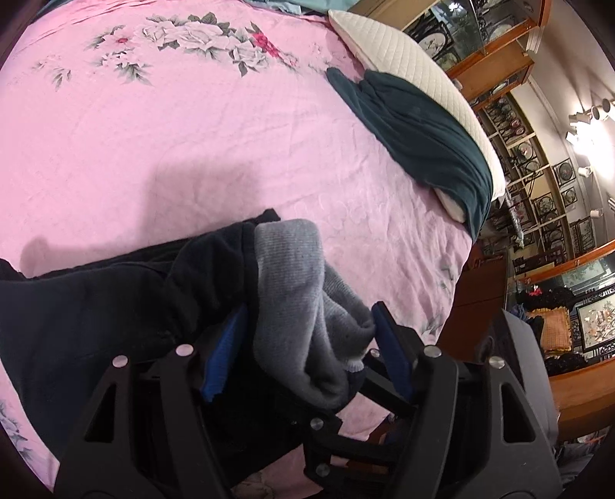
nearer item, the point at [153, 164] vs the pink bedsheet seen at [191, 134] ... point at [153, 164]
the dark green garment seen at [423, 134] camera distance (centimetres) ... 40.5
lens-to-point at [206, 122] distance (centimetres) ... 20.2
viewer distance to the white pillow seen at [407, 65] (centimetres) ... 42.0
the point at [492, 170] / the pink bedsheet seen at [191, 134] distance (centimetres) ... 64.6
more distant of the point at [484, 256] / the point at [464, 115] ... point at [484, 256]
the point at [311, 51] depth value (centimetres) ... 39.9
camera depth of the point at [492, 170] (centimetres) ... 44.8
